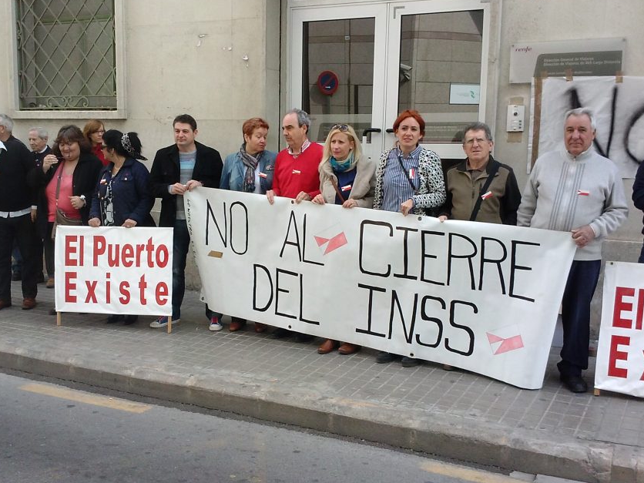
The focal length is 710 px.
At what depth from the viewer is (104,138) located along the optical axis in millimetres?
6662

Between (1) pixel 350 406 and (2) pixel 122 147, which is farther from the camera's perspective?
(2) pixel 122 147

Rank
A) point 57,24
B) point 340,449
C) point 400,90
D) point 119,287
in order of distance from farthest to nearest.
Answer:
point 57,24 > point 400,90 > point 119,287 > point 340,449

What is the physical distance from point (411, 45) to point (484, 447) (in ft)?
15.7

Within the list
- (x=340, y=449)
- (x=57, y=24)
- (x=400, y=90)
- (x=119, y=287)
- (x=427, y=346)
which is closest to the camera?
(x=340, y=449)

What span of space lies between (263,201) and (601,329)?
2.91 metres

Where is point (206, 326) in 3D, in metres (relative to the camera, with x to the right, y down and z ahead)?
(-1.12, 0.82, 6.90)

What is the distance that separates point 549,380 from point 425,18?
163 inches

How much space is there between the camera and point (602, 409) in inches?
187

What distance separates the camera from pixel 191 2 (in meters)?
8.45

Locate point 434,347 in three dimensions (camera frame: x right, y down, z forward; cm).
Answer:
(87, 82, 548)

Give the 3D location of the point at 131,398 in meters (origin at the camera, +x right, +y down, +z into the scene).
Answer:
(-1.44, 1.19, 5.39)

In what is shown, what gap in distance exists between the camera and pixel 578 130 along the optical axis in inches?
194

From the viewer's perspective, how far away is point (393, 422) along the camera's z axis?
4.55 meters

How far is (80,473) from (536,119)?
5.05m

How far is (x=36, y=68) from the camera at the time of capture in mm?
9836

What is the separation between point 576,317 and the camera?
5.15m

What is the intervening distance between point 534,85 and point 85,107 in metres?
5.82

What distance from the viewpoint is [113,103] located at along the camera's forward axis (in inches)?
364

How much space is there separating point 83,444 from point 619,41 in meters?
5.53

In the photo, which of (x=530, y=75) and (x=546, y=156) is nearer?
(x=546, y=156)

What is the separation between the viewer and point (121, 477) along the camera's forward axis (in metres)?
3.97

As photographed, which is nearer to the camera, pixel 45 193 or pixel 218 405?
pixel 218 405
